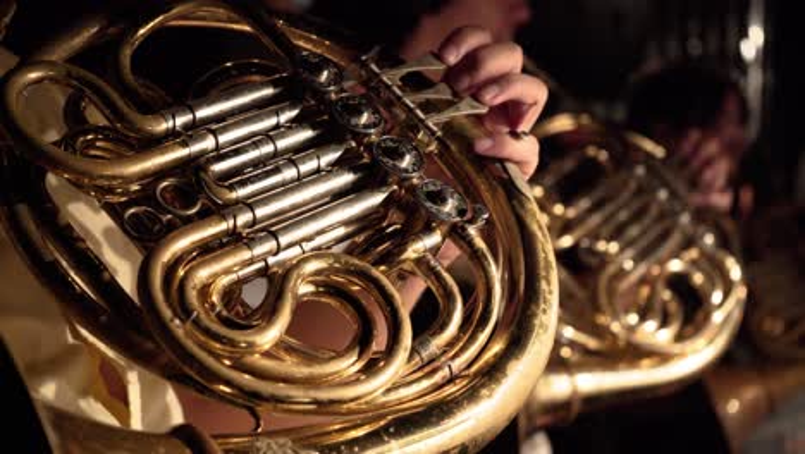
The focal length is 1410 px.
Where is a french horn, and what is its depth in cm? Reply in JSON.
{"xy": [626, 272], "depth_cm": 160.0}
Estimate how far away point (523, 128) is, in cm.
113.9
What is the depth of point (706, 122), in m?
1.869
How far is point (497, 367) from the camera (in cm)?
98.9
